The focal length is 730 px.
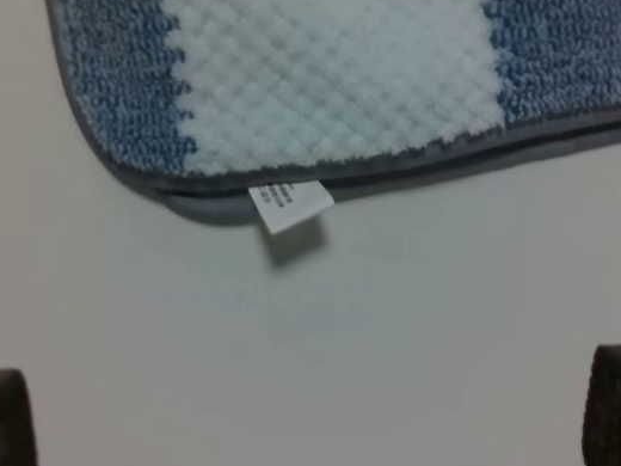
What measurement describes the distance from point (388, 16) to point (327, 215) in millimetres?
61

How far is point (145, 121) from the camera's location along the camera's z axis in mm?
200

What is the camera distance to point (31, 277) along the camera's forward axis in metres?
0.21

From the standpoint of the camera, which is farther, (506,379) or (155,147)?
(506,379)

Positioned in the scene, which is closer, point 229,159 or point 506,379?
point 229,159

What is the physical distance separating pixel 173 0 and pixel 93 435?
127 mm

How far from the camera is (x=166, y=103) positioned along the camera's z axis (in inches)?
7.83

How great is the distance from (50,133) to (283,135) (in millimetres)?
68

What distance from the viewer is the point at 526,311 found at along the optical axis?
0.23m

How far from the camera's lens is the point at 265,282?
0.725ft

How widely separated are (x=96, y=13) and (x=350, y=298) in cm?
11.0

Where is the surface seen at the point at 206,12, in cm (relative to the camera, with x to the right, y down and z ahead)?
(-2.8, -5.9, 19.3)

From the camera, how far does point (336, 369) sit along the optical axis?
22.6 cm

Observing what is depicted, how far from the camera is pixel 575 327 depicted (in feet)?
0.78

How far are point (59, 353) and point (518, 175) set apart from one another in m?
0.15

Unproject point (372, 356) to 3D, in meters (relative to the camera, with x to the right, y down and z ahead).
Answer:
(0.019, 0.038, 0.228)

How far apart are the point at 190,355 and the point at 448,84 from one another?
0.11 meters

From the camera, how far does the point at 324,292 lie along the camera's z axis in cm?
22.4

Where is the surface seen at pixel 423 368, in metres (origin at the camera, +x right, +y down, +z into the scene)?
(0.035, 0.043, 0.230)

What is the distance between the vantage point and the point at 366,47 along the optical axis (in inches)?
7.97
